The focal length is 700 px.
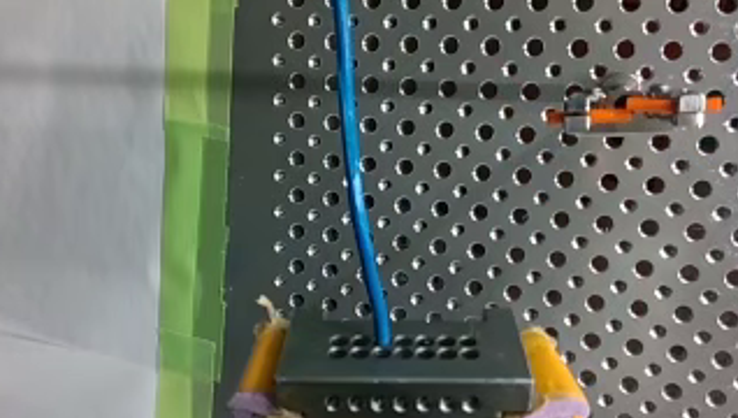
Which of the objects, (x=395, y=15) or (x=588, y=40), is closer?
(x=588, y=40)

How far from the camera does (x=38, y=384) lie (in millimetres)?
474

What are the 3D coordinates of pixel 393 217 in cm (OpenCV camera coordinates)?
(1.3, 0.4, 36.4)

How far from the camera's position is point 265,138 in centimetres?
37.9

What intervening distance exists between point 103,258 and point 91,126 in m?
0.080

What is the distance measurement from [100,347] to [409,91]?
257mm

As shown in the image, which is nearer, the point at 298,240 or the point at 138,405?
the point at 298,240

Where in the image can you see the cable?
(356,166)

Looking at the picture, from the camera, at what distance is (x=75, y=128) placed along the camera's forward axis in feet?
1.399

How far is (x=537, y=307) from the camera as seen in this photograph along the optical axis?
34.8 cm

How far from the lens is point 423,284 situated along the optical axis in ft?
1.197

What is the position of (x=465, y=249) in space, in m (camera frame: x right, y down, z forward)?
(0.049, 0.021, 0.355)

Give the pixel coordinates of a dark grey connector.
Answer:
(404, 349)

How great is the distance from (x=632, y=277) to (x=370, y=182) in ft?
0.454

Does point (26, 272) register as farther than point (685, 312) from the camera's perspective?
Yes

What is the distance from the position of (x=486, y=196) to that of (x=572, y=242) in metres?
0.048

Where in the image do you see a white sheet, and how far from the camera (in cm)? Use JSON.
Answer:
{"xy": [15, 179], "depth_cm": 45.4}

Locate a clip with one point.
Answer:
[632,112]

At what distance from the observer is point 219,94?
15.09 inches

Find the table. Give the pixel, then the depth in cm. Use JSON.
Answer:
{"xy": [713, 296], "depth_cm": 32.3}

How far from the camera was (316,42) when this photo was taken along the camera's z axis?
1.183 ft

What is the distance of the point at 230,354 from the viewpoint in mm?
412
